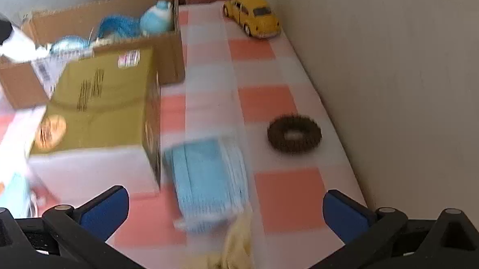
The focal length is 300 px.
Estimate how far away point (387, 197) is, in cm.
19.6
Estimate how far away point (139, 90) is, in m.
0.23
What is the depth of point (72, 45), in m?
0.35
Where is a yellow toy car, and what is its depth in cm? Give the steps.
Pixel: (252, 11)
Edge pixels: (240, 25), (269, 6)
Span in pixels = √((269 - 240)² + (25 - 6)²) = 35 px
True span ≈ 4.9 cm
Depth = focal length · true span / span in pixels = 300 · 4.9 / 35 = 42.0 cm
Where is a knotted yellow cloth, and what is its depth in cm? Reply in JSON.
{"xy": [233, 258], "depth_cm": 15.9}
